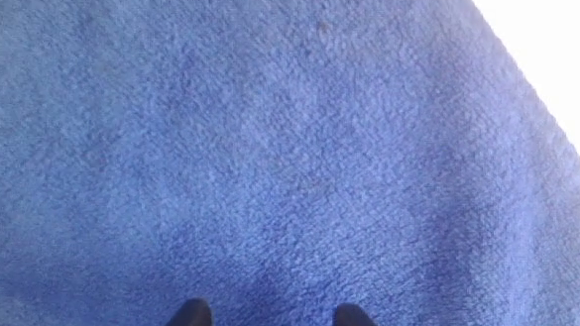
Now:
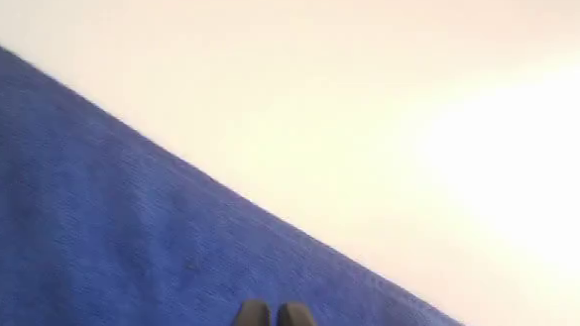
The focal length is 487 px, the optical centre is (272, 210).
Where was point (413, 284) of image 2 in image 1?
out of view
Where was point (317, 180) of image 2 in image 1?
out of view
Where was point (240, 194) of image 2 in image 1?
out of view
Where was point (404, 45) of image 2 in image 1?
out of view
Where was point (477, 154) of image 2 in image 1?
out of view
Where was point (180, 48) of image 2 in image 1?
out of view
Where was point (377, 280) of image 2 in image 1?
out of view
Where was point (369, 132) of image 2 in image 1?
out of view
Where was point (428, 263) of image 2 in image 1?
out of view
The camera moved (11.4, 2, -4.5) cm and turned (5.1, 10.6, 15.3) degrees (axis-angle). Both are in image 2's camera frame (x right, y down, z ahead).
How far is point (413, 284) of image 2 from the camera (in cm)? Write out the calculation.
Match in image 1: out of view, so can't triangulate
Depth by eye: about 23.8 cm
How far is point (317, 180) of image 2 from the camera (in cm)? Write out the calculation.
Match in image 1: out of view, so can't triangulate
Depth by eye: about 22.3 cm
